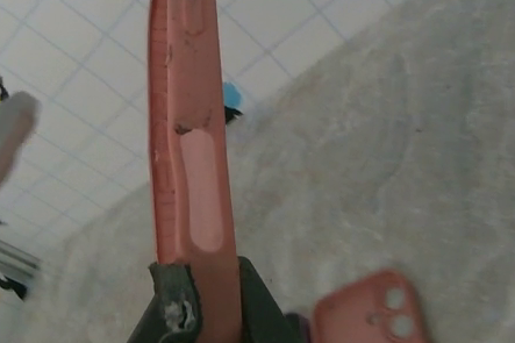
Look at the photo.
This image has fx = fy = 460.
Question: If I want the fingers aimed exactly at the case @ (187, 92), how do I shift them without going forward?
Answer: 0.5cm to the left / 4.0cm up

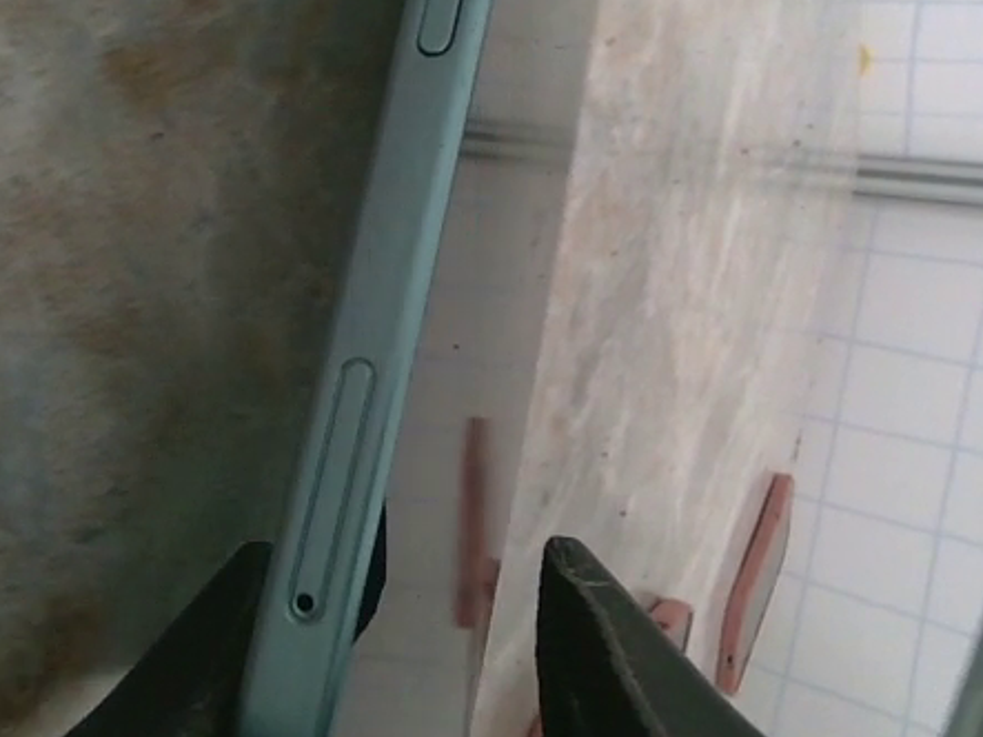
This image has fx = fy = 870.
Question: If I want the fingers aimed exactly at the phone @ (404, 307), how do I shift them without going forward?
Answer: 0.1cm to the left / 3.8cm up

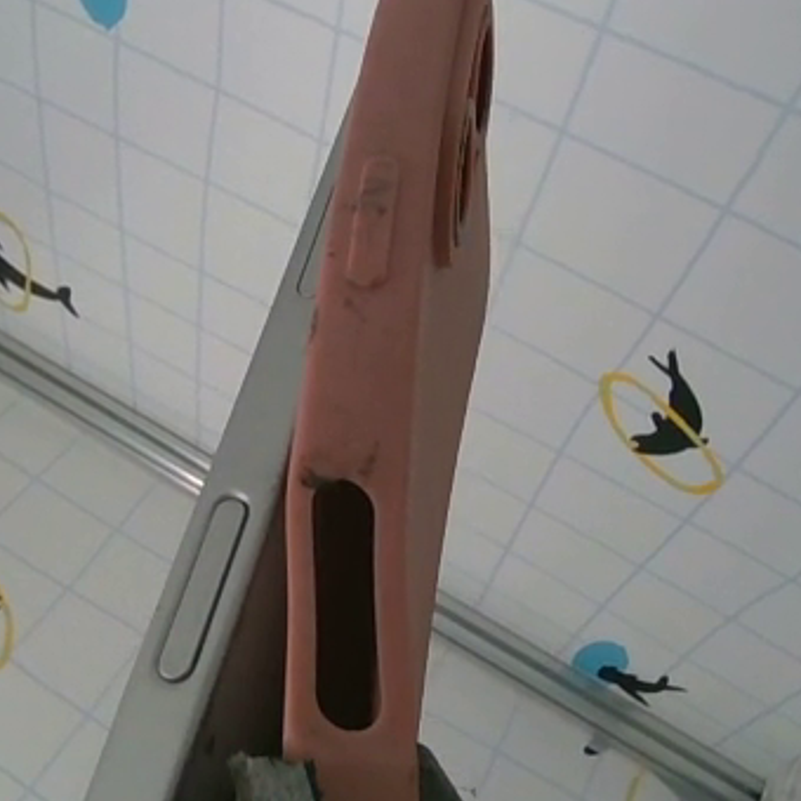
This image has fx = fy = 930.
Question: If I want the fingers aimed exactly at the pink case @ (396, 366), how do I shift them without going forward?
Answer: 0.4cm to the right / 4.2cm up

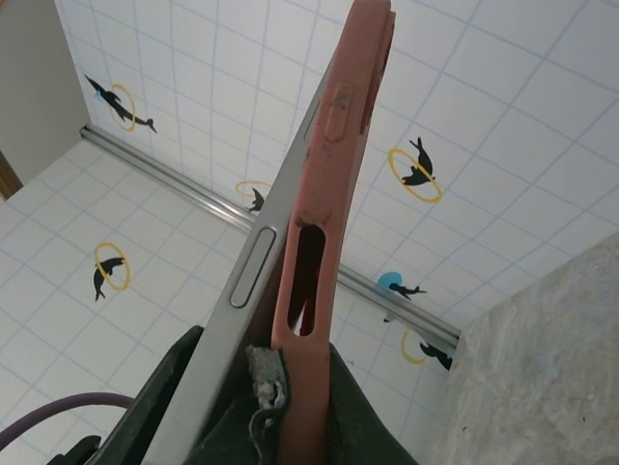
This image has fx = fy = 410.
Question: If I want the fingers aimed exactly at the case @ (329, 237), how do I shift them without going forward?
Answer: 0.6cm to the right / 3.3cm up

